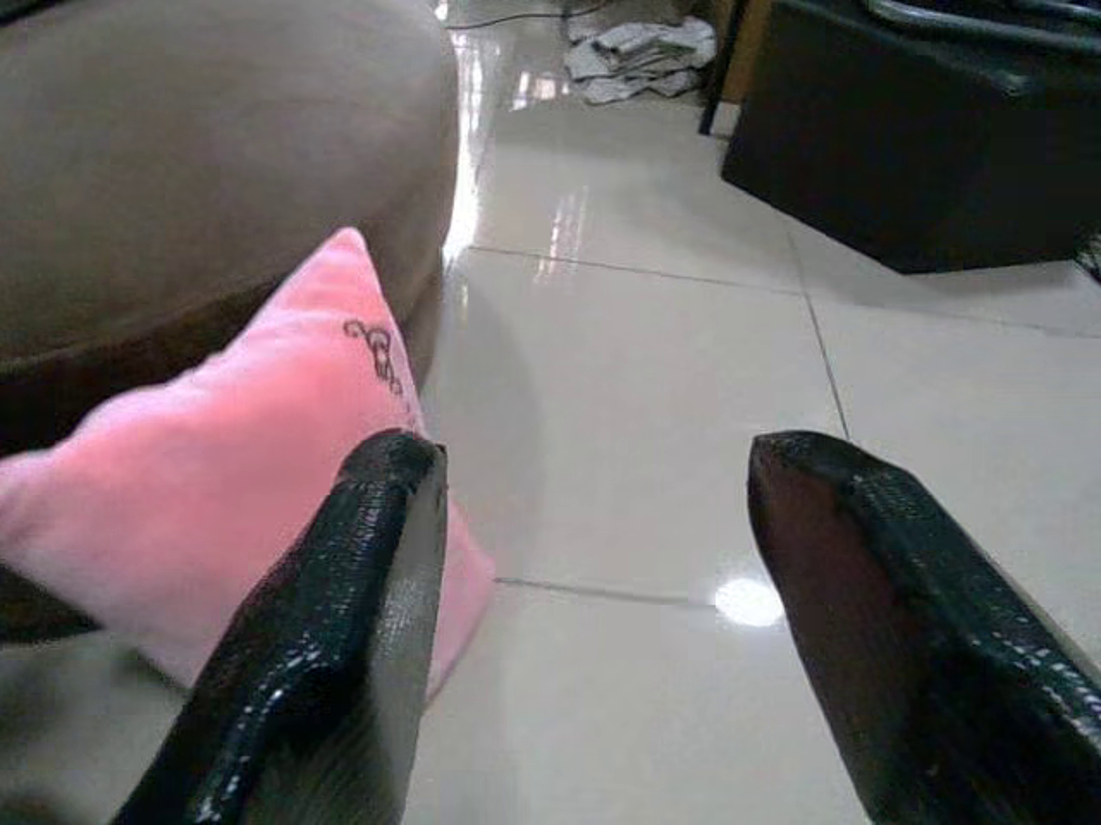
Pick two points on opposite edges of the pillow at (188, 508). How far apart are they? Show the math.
True size ≈ 23.2 cm
Edges: (60, 596), (406, 362)
Size in pixels = √((406 − 60)² + (596 − 362)²) = 418 px
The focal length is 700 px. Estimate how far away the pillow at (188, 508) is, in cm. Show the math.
Depth = focal length × true size / size in pixels = 700 × 23.2 / 418 = 38.9 cm
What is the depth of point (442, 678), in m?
0.614
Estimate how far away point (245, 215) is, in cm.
44.2
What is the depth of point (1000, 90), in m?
0.878
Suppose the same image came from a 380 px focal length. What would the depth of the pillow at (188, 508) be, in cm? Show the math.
Depth = focal length × true size / size in pixels = 380 × 23.2 / 418 = 21.1 cm
